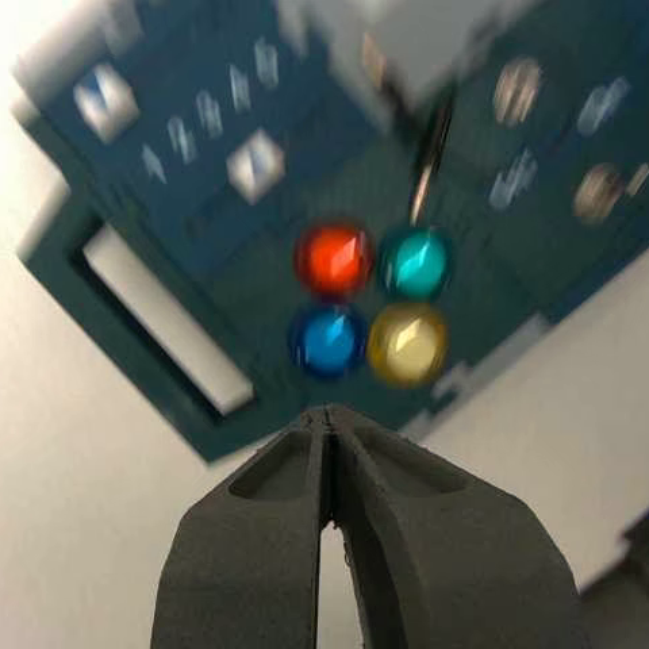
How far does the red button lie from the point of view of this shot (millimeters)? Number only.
232
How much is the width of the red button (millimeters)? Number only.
30
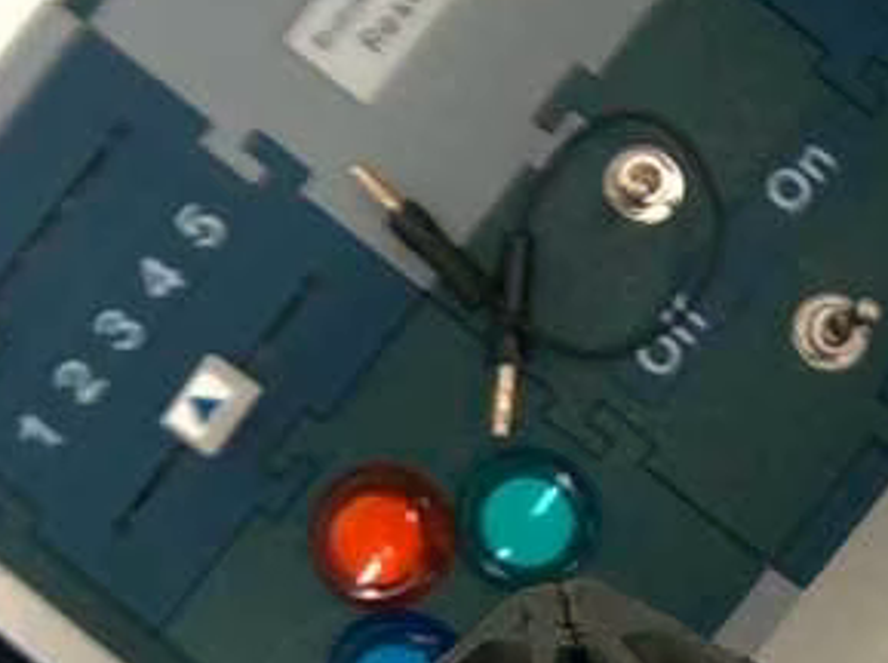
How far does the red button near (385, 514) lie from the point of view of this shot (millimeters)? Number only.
298
